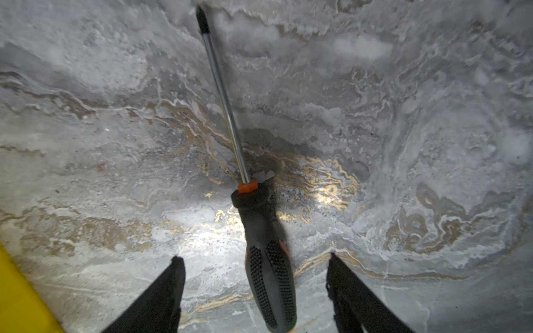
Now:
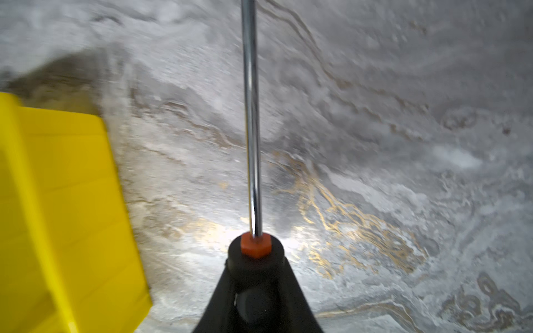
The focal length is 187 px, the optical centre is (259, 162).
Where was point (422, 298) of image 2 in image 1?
[364, 234]
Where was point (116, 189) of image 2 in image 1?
out of view
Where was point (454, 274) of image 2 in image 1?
[391, 195]
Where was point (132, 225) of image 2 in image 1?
[10, 253]
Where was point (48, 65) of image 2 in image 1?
out of view
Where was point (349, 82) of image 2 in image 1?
out of view
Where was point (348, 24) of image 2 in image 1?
out of view
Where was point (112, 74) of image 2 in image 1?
out of view
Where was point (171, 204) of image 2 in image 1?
[47, 211]
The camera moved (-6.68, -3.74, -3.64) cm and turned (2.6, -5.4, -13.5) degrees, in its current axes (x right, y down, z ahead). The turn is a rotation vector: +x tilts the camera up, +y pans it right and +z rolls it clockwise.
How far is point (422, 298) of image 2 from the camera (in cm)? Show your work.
In image 1: (364, 234)
Lens distortion: small, but non-square pixels can throw off triangulation
Depth: about 16.0 cm
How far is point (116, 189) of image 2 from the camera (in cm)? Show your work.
In image 1: out of view, so can't triangulate
Depth: about 20.5 cm
